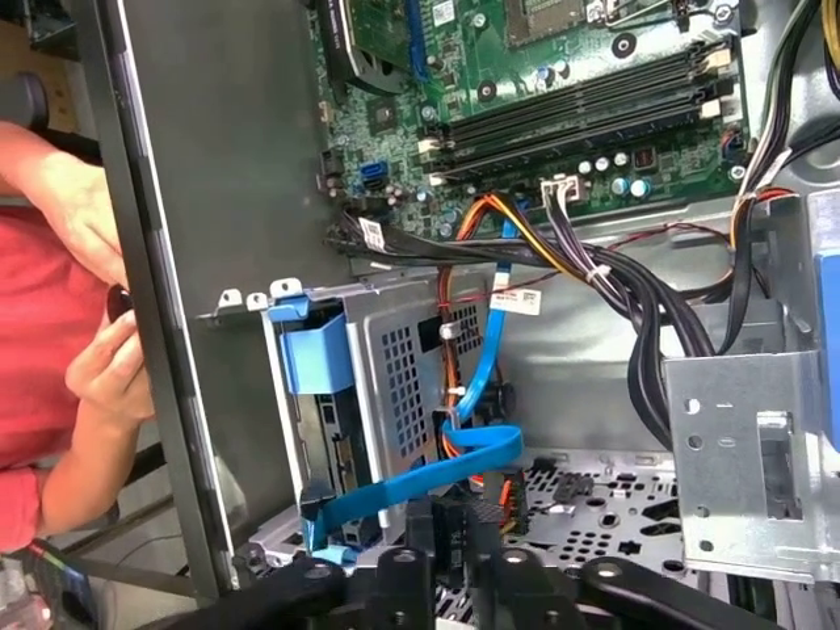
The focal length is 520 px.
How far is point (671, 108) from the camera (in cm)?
25.0
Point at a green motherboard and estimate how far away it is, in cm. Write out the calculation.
Position in the image: (520, 92)
Endpoints: (322, 120), (746, 120)
Apparent span = 746 − 322 = 424 px
Real span ≈ 25.1 cm
Distance = focal length × real span / apparent span = 520 × 25.1 / 424 = 30.8 cm
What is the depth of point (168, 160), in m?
0.234
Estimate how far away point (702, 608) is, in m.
0.094
